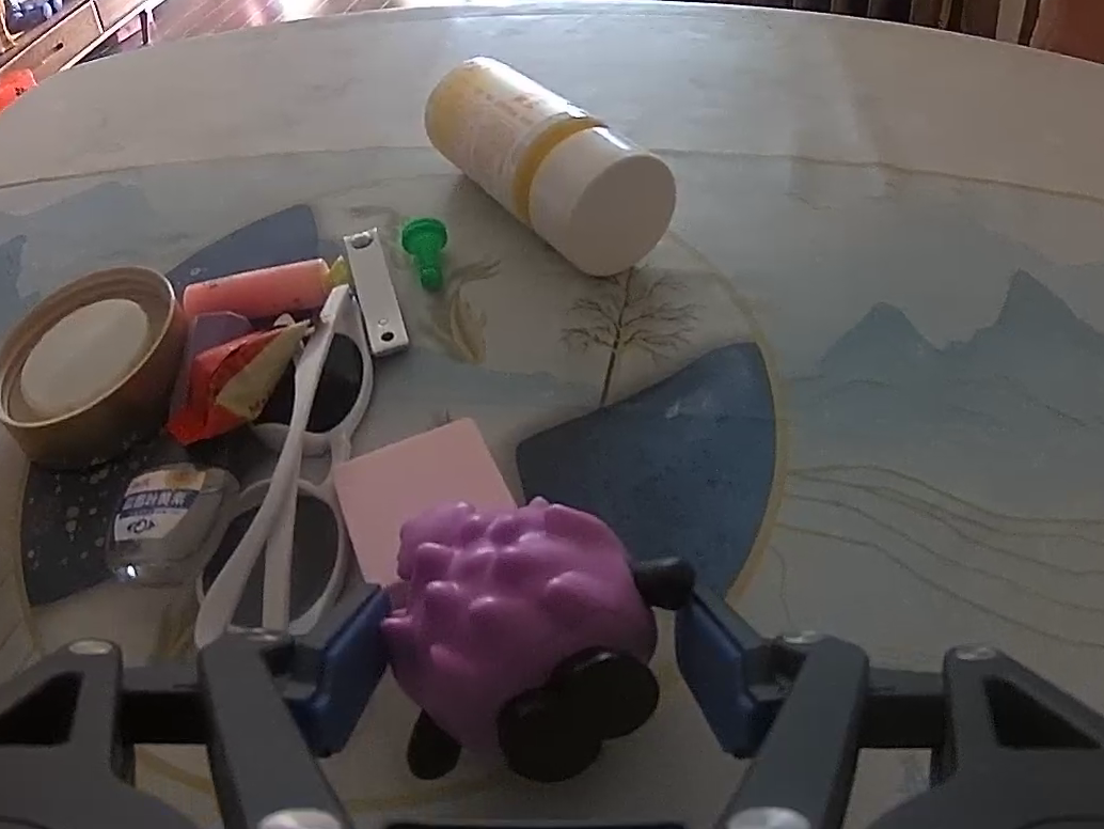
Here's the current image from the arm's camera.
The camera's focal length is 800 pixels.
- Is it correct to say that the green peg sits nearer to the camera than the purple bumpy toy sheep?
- no
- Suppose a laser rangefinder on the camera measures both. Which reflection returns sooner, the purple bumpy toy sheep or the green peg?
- the purple bumpy toy sheep
